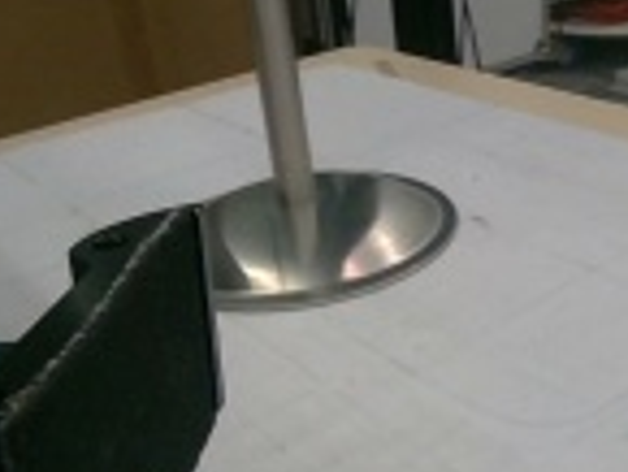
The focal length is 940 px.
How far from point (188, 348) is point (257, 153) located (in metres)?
0.492

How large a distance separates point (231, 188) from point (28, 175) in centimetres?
14.2

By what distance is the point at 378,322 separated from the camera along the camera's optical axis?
376 mm

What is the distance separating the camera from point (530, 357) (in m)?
0.337

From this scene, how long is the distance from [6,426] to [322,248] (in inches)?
14.22

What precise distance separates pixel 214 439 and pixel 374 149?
27.5cm

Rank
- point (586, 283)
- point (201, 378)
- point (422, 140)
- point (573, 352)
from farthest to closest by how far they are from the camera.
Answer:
point (422, 140)
point (586, 283)
point (573, 352)
point (201, 378)

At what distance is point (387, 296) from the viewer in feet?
1.295

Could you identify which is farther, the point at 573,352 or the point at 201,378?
the point at 573,352

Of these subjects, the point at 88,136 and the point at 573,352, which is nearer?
the point at 573,352

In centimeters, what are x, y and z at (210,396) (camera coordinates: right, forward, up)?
(-1.0, 10.1, -1.7)

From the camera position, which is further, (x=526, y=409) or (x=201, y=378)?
(x=526, y=409)

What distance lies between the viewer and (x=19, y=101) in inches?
76.93

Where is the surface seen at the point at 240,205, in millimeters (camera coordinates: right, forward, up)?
(-34, 475, 15)

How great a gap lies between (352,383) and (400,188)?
160mm

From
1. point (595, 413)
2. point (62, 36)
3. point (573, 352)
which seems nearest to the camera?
point (595, 413)

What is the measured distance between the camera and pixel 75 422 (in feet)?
0.244

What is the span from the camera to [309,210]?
0.455 metres

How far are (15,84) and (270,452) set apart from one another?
1761mm

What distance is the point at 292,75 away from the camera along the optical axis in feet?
1.397

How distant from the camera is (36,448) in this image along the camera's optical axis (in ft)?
0.227

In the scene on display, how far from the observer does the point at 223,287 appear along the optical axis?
41.6 cm

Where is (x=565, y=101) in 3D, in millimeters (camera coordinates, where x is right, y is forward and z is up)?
(181, 659, 97)
